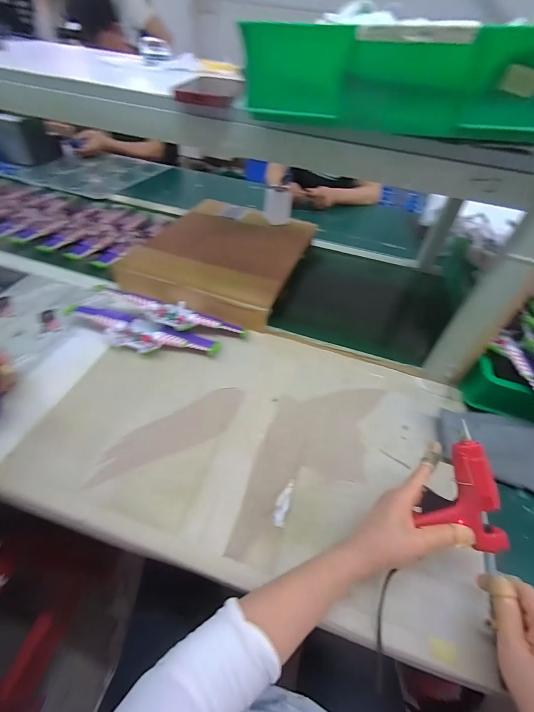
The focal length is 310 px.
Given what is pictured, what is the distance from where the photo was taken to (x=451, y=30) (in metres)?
0.269

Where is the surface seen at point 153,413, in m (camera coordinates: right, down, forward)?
(-0.182, 0.093, 0.501)

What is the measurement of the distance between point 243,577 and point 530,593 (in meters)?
0.300

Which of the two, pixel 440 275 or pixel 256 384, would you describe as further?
pixel 440 275

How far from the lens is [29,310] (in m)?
0.638

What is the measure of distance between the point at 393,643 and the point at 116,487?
14.42 inches

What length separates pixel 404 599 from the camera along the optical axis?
35.9cm

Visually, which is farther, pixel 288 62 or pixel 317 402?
pixel 317 402

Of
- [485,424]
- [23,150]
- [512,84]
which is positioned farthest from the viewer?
[23,150]

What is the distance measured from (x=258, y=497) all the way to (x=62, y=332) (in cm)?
48.3

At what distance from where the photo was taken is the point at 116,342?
1.870 ft

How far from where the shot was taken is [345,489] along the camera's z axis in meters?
0.452

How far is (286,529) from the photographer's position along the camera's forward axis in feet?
1.320

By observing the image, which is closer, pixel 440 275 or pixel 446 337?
pixel 446 337

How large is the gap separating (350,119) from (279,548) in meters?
0.520

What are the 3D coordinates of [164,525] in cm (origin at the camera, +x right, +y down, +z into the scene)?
(-12.7, 21.0, 38.7)

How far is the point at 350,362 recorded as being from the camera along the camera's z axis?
0.598 metres

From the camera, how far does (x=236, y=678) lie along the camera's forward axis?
27.3cm

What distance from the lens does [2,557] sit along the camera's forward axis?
559 millimetres

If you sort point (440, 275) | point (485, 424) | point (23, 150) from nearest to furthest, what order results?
point (485, 424) < point (440, 275) < point (23, 150)

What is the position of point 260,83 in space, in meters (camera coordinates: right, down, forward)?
(-0.007, -0.301, 0.346)

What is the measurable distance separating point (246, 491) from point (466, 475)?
26.7 cm

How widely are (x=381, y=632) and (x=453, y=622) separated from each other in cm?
8.4
